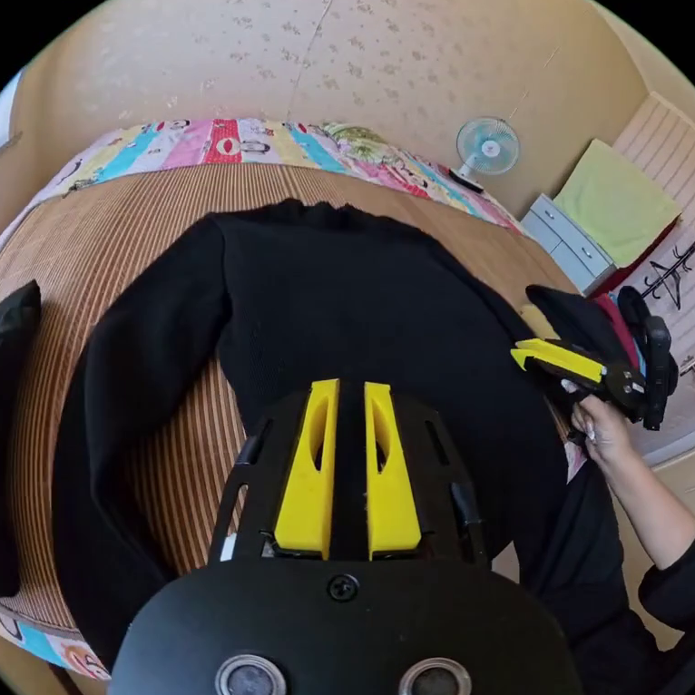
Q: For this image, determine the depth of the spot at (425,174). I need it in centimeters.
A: 115.6 cm
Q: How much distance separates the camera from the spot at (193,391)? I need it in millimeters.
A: 234 mm
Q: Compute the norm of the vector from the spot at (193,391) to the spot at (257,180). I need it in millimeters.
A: 575 mm
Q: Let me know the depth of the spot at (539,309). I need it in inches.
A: 22.9 in
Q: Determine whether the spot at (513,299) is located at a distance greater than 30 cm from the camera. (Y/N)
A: Y
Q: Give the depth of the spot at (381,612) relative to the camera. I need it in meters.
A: 0.033 m
